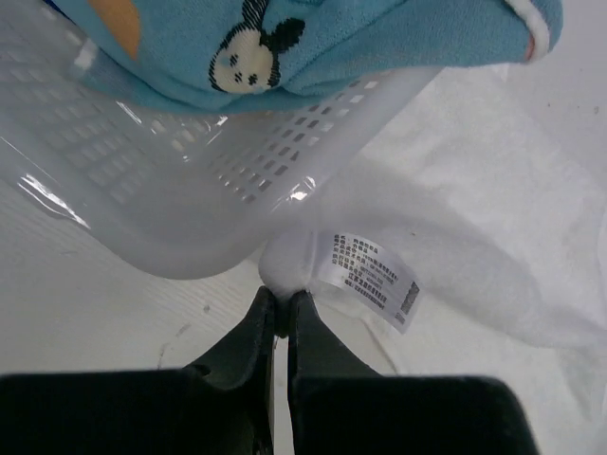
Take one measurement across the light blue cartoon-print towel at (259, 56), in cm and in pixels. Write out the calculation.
Real size: about 22.8 cm
Edge pixels: (79, 56), (542, 56)
Size in the image = 542 - 79 = 463 px
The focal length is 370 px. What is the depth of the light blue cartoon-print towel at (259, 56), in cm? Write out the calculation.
Depth = focal length * real size / size in the image = 370 * 22.8 / 463 = 18.2 cm
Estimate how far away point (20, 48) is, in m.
0.17
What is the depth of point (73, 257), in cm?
23.1
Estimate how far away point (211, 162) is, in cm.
23.1
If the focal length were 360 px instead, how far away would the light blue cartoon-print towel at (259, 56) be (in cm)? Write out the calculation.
Depth = focal length * real size / size in the image = 360 * 22.8 / 463 = 17.7 cm
